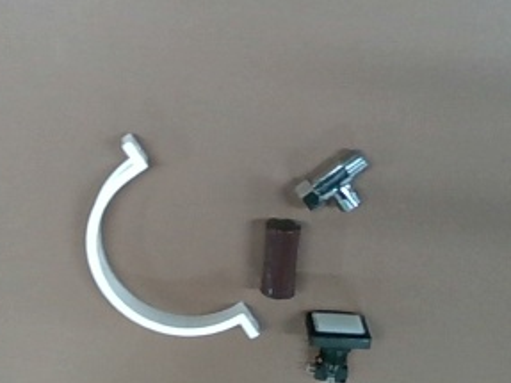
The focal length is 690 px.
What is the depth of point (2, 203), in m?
0.579
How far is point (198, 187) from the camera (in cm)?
56.9
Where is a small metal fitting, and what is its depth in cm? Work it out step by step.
Position in the image: (324, 187)
Endpoints: (308, 209), (367, 165)
Apparent span = √((367 − 308)² + (209 − 165)²) = 74 px
True span ≈ 5.8 cm
Distance = focal length × true span / apparent span = 690 × 5.8 / 74 = 54.1 cm
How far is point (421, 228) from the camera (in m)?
0.572
